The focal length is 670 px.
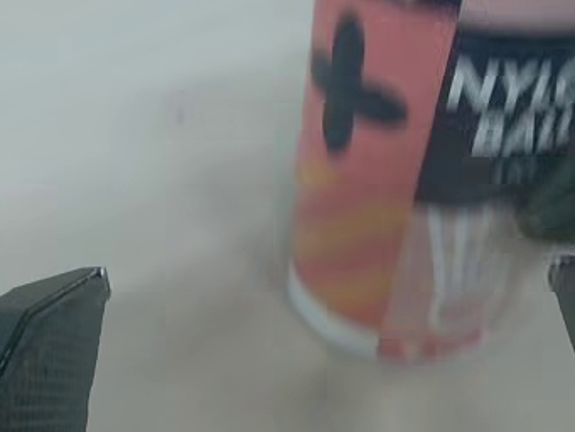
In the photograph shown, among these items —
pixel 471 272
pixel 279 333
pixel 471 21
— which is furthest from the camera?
pixel 279 333

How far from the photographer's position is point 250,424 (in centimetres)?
16.8

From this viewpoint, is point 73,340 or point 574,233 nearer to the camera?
point 73,340

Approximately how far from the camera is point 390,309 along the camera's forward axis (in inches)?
6.73

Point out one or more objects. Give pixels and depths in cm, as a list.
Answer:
- tube [440, 113]: 13.9 cm

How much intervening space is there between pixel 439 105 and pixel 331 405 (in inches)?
3.34

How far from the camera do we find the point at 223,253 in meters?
0.220

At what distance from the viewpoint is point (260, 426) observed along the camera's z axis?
168 mm

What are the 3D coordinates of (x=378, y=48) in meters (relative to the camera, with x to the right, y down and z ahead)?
(0.018, -0.034, 0.138)

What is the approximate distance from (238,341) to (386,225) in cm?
6.1

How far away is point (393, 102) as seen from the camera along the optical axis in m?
0.142

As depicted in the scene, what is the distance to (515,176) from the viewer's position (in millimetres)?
146

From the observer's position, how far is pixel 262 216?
23.3 centimetres

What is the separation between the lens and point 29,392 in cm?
6.9

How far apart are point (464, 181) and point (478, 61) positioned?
0.027 m

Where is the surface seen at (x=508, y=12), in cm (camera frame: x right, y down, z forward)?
(4.1, -3.7, 12.6)

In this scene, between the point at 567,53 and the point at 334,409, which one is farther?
the point at 334,409

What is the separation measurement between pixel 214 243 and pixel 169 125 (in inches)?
2.94
